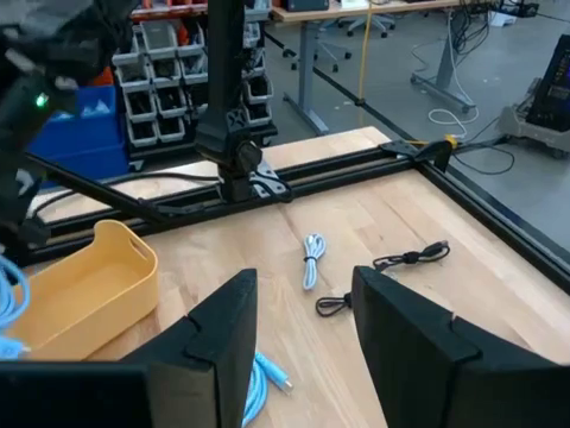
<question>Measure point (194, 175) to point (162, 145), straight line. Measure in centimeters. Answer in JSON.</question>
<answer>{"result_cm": 157.5}</answer>
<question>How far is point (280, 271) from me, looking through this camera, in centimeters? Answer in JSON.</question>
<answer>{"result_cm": 56.8}</answer>
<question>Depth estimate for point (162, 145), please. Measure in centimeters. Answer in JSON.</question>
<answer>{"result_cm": 218.2}</answer>
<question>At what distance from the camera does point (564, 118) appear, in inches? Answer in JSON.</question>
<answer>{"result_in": 90.1}</answer>
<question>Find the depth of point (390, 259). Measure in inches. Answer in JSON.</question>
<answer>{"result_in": 23.0}</answer>
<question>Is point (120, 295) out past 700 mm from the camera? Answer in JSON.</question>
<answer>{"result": false}</answer>
